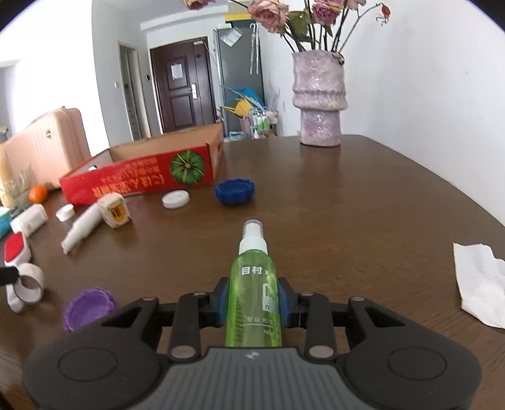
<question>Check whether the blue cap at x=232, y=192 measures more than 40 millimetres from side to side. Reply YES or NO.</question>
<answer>YES.</answer>
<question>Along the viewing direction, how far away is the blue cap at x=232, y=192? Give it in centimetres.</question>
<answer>Roughly 30.6 centimetres.</answer>
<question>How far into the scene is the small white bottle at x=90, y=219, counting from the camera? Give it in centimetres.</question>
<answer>Roughly 28.7 centimetres.</answer>
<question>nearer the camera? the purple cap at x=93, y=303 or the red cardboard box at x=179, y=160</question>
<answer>The purple cap.</answer>
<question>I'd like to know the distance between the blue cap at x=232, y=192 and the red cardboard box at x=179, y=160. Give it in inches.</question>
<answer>Roughly 4.5 inches.</answer>
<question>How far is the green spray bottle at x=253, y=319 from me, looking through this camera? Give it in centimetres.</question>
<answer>Roughly 10.8 centimetres.</answer>
